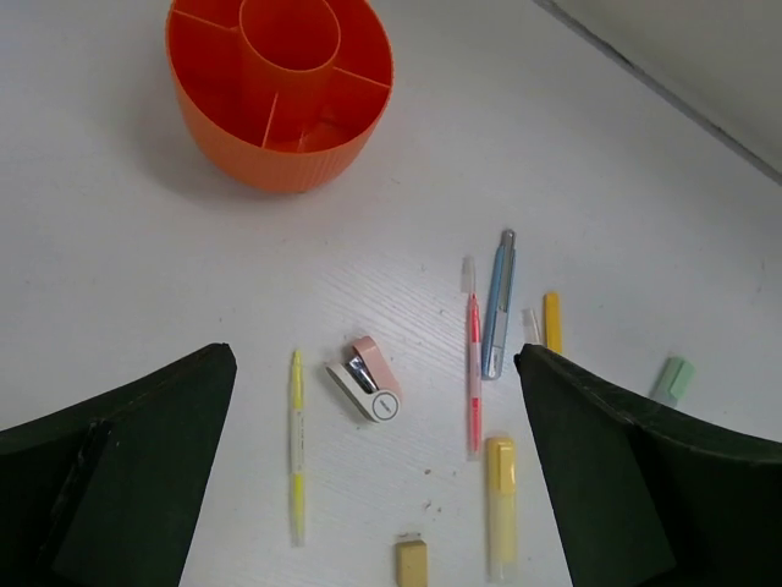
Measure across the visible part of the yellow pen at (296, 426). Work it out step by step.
Physical span ≈ 14.7 cm
Edges: (296, 351), (298, 546)
Span in the image = √((298 - 296)² + (546 - 351)²) = 195 px
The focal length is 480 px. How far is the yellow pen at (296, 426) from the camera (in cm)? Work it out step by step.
Distance from the camera = focal length × physical span / span in the image = 480 × 14.7 / 195 = 36.2 cm
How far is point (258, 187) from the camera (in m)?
0.366
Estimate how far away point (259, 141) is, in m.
0.368
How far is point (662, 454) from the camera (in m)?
0.071
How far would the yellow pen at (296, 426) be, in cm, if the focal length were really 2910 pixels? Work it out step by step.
Distance from the camera = focal length × physical span / span in the image = 2910 × 14.7 / 195 = 219.4 cm
